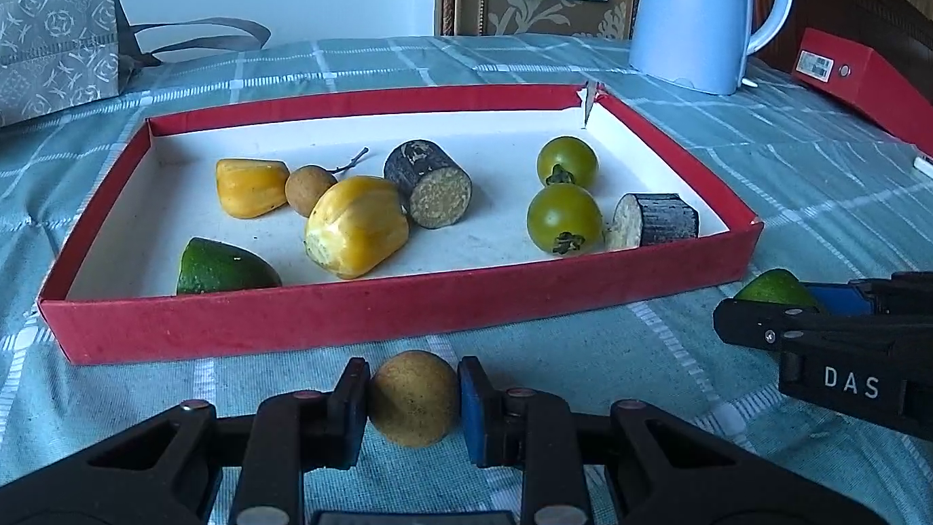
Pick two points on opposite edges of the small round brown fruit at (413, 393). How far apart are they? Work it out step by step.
True size ≈ 2.7 cm
Opposite edges: (413, 350), (413, 446)
Size in pixels = 446 - 350 = 96 px
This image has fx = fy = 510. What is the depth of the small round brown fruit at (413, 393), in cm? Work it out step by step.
Depth = focal length · true size / size in pixels = 510 · 2.7 / 96 = 14.3 cm
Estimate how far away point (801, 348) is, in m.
0.12
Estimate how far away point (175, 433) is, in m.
0.09
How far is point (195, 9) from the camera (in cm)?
62.9
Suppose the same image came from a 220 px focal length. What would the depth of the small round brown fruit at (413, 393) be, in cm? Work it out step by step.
Depth = focal length · true size / size in pixels = 220 · 2.7 / 96 = 6.2 cm
